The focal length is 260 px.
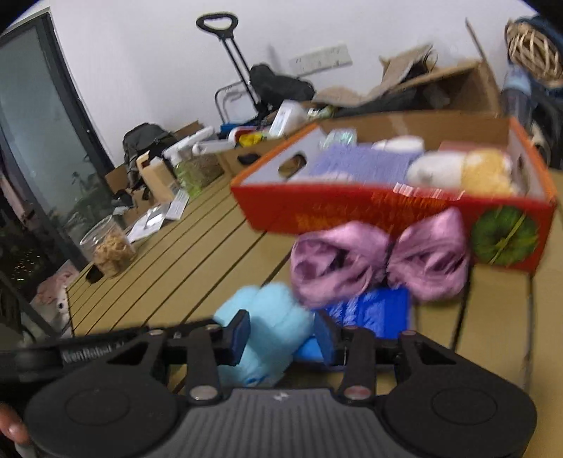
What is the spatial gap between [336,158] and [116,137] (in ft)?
6.022

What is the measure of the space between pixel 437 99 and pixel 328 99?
0.252 m

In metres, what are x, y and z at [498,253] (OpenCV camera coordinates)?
(0.162, 0.000, 0.148)

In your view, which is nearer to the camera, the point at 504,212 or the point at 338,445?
the point at 338,445

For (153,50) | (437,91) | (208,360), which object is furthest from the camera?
(153,50)

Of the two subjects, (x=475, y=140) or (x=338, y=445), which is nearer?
(x=338, y=445)

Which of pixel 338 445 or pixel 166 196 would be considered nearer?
pixel 338 445

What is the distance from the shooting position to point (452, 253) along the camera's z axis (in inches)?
5.47

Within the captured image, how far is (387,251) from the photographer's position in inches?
6.78

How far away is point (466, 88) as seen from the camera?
339mm

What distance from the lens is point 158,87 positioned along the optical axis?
4.258ft

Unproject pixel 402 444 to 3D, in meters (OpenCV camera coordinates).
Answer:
(0.024, 0.037, 0.037)

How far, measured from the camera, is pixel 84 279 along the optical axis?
48.7cm

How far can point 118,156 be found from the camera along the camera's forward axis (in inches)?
59.89

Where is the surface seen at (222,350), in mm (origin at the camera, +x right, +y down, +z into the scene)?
(-22, 36, 90)

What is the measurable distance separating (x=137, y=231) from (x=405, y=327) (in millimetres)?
603

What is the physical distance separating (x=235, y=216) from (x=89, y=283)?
0.368m

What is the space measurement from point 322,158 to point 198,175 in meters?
0.361

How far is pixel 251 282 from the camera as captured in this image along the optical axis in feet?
0.867

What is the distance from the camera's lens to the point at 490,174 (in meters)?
0.169

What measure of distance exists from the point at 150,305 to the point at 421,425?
327 millimetres

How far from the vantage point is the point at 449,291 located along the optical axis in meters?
0.144

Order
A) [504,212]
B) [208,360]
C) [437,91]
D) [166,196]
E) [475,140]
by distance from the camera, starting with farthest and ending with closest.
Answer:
[166,196]
[437,91]
[475,140]
[504,212]
[208,360]
